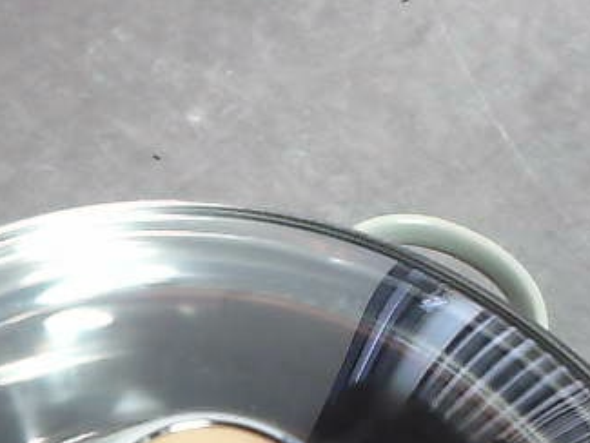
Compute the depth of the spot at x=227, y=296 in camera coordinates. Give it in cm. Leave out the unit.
22.9

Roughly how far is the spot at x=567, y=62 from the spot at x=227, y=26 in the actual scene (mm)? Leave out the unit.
210

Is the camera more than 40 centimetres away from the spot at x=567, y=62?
yes

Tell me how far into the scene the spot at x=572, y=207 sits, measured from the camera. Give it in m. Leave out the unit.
0.457

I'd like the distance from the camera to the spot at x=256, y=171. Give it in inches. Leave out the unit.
17.6

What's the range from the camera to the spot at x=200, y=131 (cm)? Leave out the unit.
46.1

